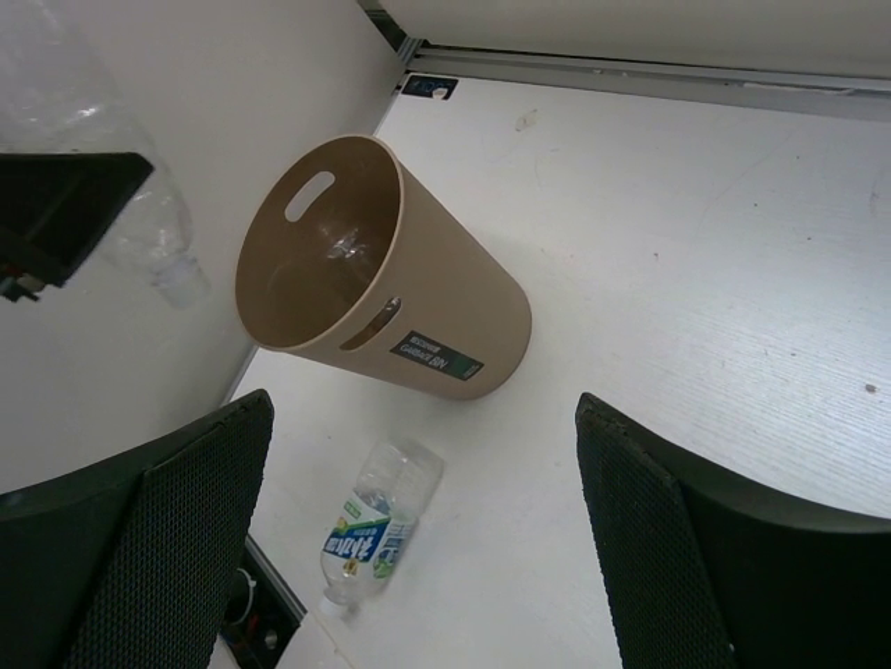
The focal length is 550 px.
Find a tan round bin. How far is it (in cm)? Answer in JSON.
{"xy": [364, 303], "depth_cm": 38.5}
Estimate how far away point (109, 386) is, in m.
0.794
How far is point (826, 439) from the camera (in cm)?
40.9
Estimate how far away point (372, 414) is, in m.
0.676
